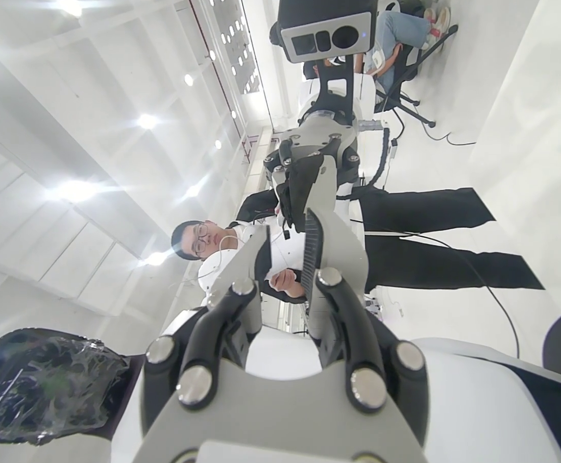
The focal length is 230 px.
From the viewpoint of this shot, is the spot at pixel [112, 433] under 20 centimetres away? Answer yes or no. No
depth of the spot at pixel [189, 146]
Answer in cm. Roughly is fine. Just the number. 495
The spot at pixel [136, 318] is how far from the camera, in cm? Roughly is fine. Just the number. 387
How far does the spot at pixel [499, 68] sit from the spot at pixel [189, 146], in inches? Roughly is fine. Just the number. 197
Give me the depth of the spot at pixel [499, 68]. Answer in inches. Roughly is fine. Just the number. 48
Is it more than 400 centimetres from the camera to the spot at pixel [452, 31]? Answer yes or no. No
